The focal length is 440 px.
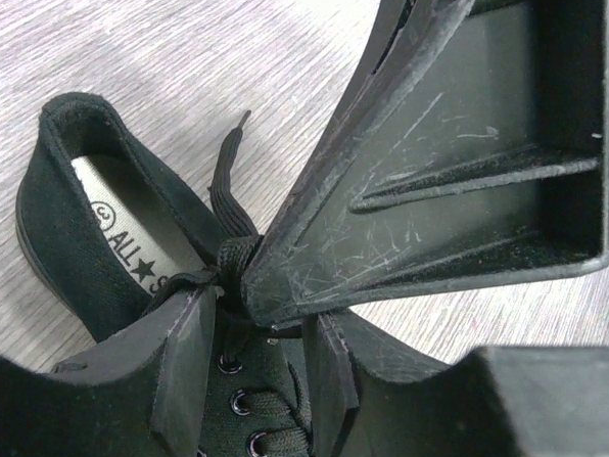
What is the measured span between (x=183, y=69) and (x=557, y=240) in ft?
0.649

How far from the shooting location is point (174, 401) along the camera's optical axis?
79mm

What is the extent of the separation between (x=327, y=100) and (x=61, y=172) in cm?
18.6

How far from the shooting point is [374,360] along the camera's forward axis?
0.080 meters

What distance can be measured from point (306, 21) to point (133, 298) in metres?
0.224

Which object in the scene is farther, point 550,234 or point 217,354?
point 217,354

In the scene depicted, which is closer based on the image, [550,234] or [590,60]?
[590,60]

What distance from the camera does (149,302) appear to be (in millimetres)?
137

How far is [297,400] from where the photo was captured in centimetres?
15.9

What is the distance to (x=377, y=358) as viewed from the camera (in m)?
0.081

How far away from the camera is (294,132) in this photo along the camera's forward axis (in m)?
0.259

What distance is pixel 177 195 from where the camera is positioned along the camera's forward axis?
0.516 feet

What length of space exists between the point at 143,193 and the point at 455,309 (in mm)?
207

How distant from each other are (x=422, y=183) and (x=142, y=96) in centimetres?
17.0

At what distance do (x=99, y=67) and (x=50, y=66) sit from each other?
0.022 meters

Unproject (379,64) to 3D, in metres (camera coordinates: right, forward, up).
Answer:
(0.017, 0.105, 0.038)

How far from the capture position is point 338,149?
0.095 m

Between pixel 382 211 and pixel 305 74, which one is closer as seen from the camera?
pixel 382 211

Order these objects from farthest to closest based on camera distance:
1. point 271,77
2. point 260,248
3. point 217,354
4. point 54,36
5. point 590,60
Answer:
1. point 271,77
2. point 54,36
3. point 217,354
4. point 260,248
5. point 590,60

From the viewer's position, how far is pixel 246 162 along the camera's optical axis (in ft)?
0.780

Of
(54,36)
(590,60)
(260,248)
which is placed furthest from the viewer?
(54,36)

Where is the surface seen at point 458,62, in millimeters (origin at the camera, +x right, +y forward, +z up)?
(32, 95, 34)

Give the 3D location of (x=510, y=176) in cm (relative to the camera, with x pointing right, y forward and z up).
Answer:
(4.2, 9.5, 1.1)
